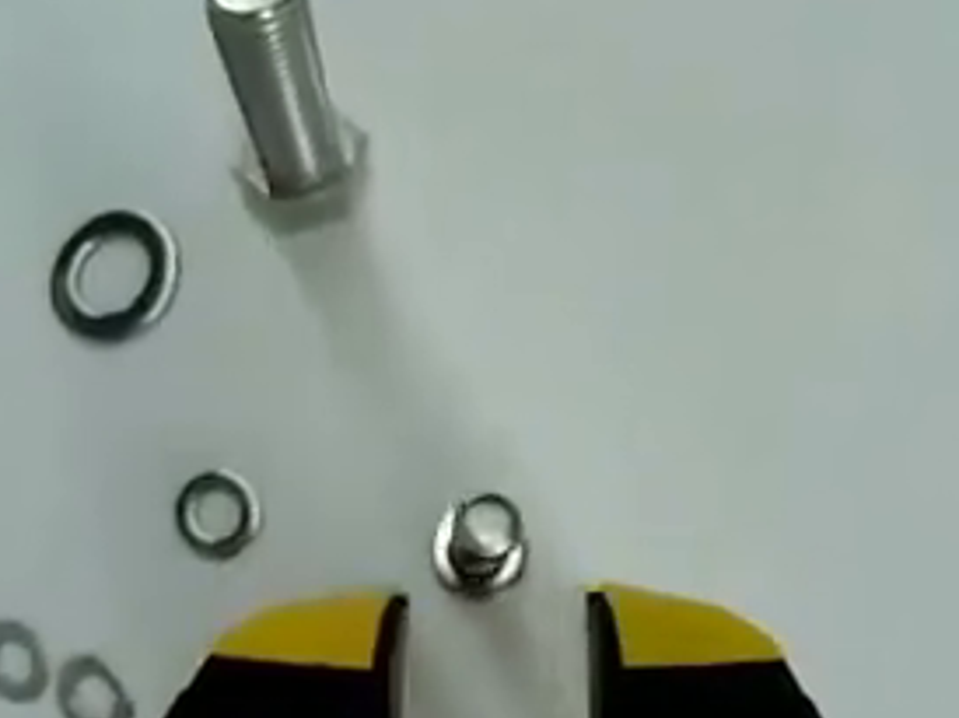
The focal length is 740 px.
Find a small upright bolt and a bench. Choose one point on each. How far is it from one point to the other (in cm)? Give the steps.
Small upright bolt: pixel (481, 544), depth ≈ 14.5 cm
Bench: pixel (894, 117), depth ≈ 19.6 cm
Offset across the image ≈ 16.4 cm
Depth offset = 19.6 − 14.5 = 5.1 cm
Distance = √(offset across the image² + depth offset²) = √(16.4² + 5.1²) = 17.2 cm
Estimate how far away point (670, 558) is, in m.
0.14
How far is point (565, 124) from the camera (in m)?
0.19
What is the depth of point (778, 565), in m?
0.14
